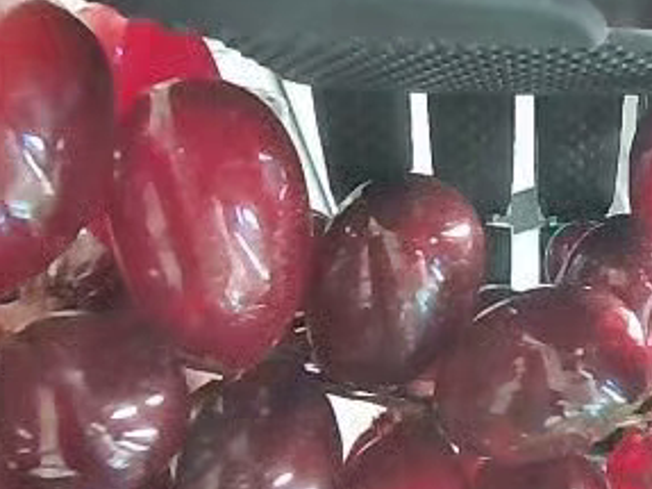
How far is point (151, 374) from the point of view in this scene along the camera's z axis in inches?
3.51

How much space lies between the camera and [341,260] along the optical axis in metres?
0.09

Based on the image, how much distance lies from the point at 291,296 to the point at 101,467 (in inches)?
1.22

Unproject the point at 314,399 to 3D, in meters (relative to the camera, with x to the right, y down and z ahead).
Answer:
(-0.001, 0.019, 0.088)

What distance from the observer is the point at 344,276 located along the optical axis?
0.08 meters

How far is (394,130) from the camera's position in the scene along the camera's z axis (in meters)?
0.11

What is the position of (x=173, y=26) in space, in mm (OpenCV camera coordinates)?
(-12, -19, 69)

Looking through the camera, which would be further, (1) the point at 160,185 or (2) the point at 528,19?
(1) the point at 160,185

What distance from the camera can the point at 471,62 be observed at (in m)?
0.07

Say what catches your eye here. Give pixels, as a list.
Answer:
- red grapes (410,481)

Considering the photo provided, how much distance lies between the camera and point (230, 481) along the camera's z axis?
0.09m

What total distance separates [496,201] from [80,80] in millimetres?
69

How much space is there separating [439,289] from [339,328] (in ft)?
0.04

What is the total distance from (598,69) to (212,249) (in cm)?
4.7

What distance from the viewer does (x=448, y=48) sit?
0.07m

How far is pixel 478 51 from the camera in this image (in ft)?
0.23
